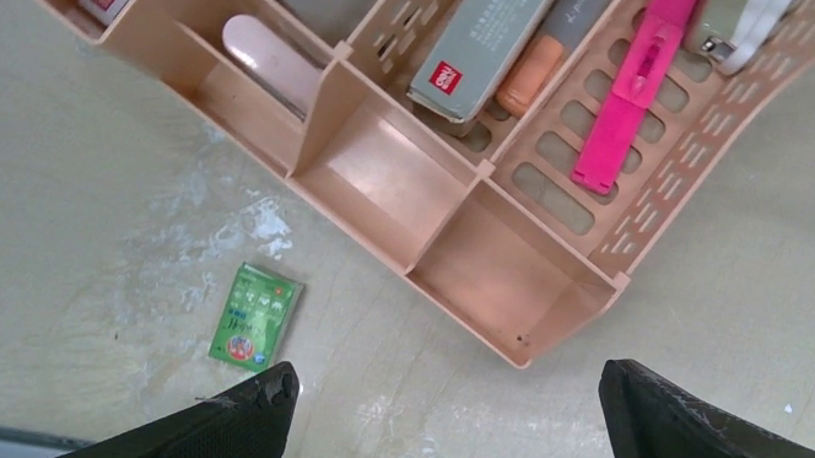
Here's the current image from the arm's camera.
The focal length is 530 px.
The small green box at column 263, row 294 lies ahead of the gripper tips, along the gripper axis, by 12 centimetres.
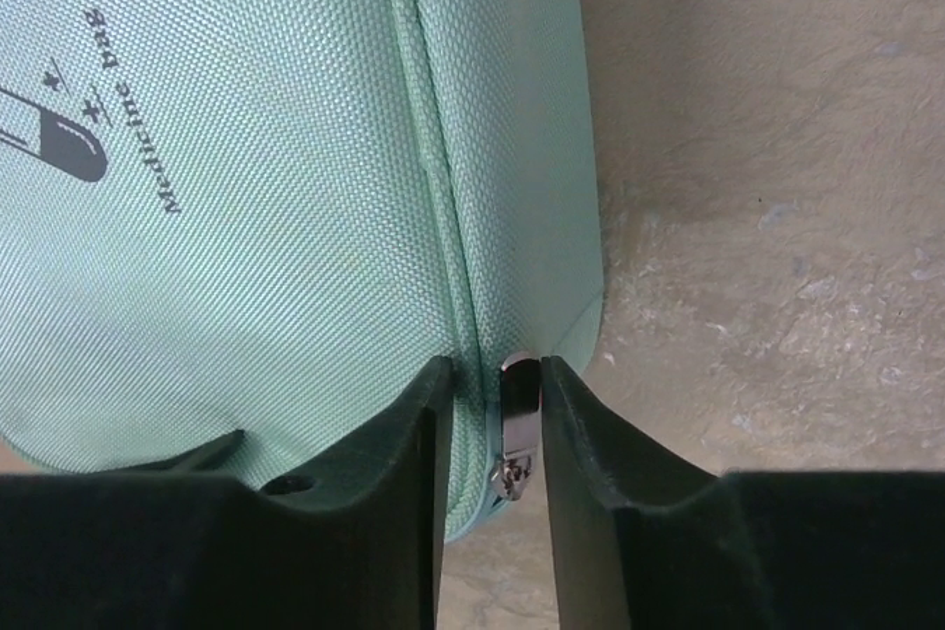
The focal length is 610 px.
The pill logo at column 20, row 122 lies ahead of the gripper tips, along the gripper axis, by 6 centimetres.
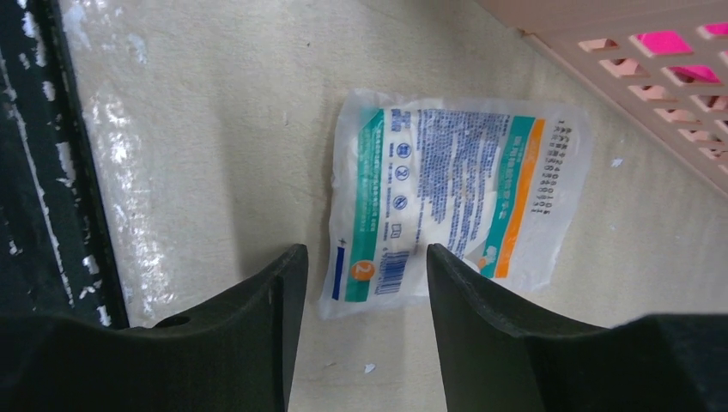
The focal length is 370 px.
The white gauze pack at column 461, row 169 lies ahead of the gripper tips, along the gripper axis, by 3 centimetres.
